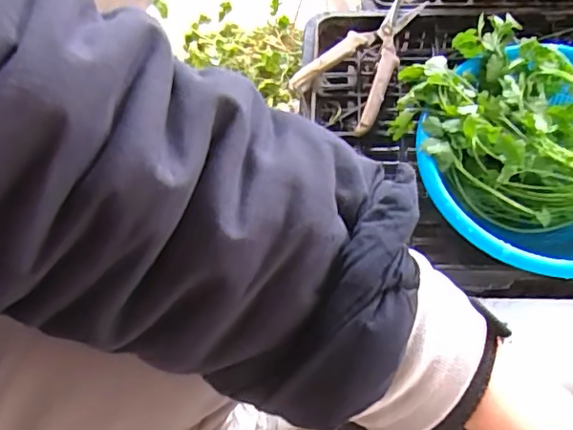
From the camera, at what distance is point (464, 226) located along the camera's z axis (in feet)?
1.422

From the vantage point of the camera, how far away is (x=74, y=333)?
208mm

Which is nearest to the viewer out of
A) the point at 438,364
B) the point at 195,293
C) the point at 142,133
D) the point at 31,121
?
the point at 31,121

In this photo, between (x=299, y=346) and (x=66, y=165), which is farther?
(x=299, y=346)

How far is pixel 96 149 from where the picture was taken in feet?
0.565

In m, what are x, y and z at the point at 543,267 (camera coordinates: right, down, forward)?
(0.197, 0.040, 0.414)

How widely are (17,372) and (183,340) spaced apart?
0.118 meters

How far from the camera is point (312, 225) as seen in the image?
0.193m

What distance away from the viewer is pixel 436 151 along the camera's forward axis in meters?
0.463

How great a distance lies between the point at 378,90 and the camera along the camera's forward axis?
575 millimetres

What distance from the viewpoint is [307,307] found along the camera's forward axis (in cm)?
20.0

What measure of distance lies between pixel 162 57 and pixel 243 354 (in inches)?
4.38

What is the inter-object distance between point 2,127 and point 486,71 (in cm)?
44.1

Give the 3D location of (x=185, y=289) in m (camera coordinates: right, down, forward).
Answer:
(-0.034, 0.025, 0.189)

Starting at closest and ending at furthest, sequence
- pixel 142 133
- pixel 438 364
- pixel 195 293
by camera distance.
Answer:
pixel 142 133, pixel 195 293, pixel 438 364

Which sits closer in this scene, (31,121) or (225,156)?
(31,121)

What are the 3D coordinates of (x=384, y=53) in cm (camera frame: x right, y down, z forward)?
(10.7, -17.5, 59.3)

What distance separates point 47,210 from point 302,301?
3.49 inches

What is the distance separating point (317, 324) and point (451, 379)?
63mm

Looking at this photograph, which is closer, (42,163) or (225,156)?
(42,163)

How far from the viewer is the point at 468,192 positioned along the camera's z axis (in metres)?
0.496

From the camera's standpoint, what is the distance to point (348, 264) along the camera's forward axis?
0.199 metres

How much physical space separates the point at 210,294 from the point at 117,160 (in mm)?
54
